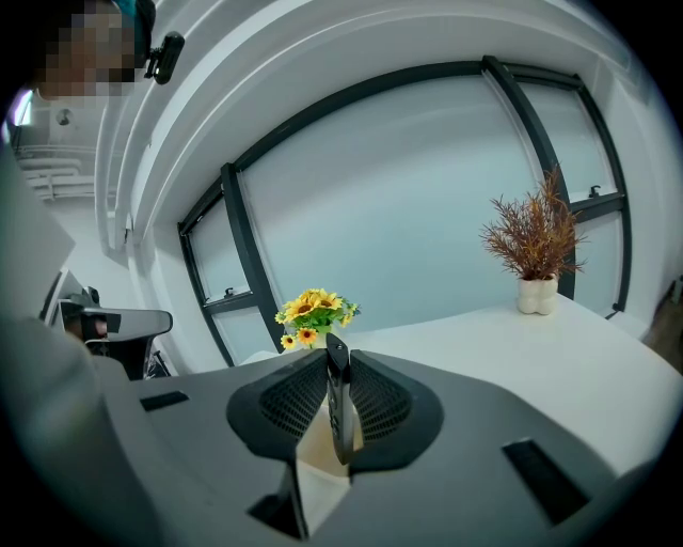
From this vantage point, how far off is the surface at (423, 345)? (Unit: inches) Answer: About 12.3 inches.
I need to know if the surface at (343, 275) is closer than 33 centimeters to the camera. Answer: No.
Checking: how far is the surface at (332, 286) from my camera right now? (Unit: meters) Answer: About 0.843 meters.
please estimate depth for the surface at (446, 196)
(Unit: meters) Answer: About 0.576 meters.
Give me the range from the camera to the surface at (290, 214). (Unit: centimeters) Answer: About 82.8 centimeters.
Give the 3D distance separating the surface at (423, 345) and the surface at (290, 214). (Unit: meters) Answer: About 0.836 meters.
